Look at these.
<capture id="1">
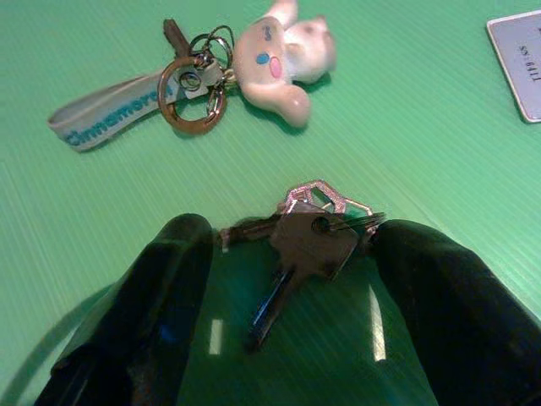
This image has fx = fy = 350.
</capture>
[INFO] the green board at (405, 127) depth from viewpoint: 5 inches
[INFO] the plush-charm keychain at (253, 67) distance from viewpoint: 5 inches
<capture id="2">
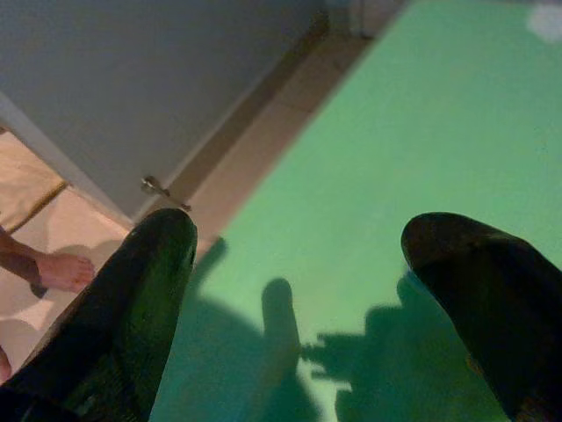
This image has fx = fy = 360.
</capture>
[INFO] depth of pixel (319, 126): 11 inches
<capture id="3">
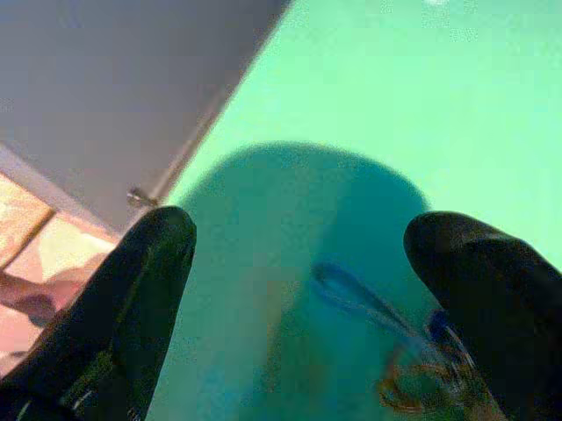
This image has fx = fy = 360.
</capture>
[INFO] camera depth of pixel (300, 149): 9 inches
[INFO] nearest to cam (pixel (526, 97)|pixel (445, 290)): pixel (445, 290)
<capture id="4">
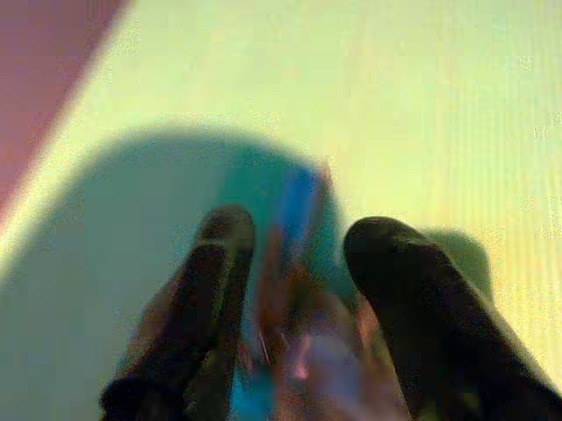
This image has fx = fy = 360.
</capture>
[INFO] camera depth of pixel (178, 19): 10 inches
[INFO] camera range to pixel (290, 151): 7 inches
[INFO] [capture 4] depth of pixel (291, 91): 8 inches
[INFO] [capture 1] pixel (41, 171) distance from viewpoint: 6 inches
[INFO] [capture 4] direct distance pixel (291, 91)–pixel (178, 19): 5 inches
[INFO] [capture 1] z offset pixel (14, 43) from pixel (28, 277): 2 inches
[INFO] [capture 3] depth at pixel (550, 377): 2 inches
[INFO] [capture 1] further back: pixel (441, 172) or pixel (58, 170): pixel (58, 170)
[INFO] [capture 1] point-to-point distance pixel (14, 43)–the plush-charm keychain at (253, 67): 6 inches
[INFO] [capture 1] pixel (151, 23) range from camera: 7 inches
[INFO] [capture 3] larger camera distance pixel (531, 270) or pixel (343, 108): pixel (343, 108)
